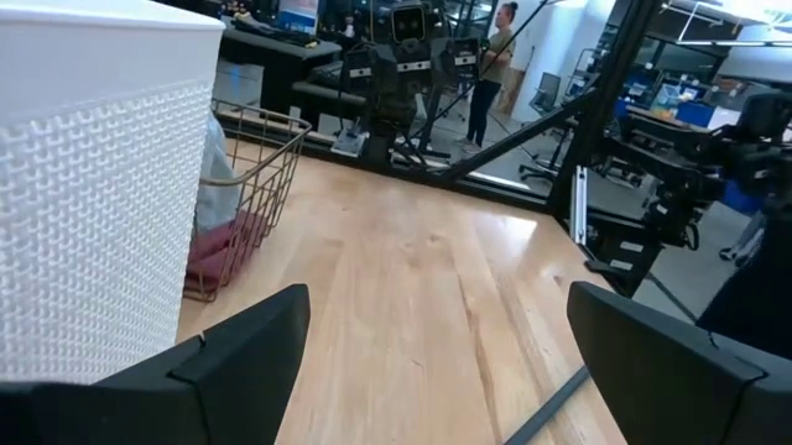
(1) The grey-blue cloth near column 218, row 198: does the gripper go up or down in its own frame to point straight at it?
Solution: down
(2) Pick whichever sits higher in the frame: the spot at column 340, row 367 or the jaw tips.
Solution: the jaw tips
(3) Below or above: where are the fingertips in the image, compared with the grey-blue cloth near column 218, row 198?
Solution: below
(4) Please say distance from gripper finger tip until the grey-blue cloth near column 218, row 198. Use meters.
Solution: 0.317
